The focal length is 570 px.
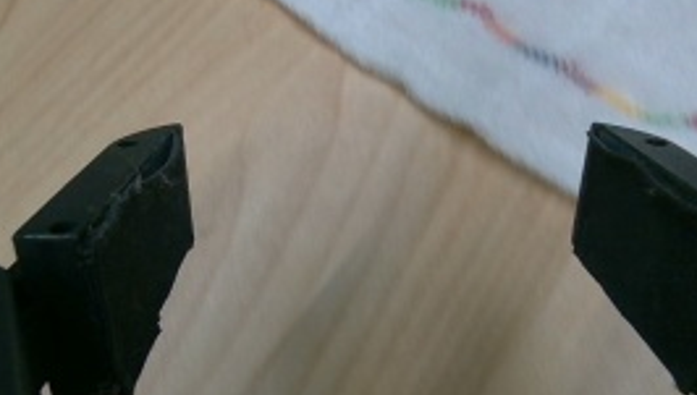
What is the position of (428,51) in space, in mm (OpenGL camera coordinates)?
(22, 41, -156)

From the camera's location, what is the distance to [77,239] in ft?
0.229

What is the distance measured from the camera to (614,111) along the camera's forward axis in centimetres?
14.4

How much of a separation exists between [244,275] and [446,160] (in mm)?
57

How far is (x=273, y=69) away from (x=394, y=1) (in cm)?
4.1

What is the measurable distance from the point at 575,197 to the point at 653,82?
4.0 cm

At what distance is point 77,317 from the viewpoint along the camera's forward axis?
0.073 metres

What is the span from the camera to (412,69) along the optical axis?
15.4cm

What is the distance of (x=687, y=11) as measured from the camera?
6.05 inches

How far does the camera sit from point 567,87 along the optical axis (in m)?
0.148

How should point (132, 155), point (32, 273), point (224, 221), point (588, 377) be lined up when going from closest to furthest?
point (32, 273)
point (132, 155)
point (588, 377)
point (224, 221)

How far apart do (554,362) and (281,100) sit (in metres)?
0.093

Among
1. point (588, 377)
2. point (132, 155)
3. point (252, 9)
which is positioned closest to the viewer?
point (132, 155)

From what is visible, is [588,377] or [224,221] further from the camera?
[224,221]

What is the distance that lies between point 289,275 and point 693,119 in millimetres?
108

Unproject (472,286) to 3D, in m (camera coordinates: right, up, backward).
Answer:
(0.028, -0.020, -0.131)

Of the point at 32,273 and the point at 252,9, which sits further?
the point at 252,9

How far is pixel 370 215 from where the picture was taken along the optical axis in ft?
0.458

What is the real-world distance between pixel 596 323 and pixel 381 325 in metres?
0.047

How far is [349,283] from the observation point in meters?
0.134

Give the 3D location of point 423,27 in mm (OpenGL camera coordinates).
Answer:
(21, 48, -159)

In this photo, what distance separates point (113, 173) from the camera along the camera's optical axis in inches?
3.35

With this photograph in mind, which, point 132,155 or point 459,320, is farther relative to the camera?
point 459,320
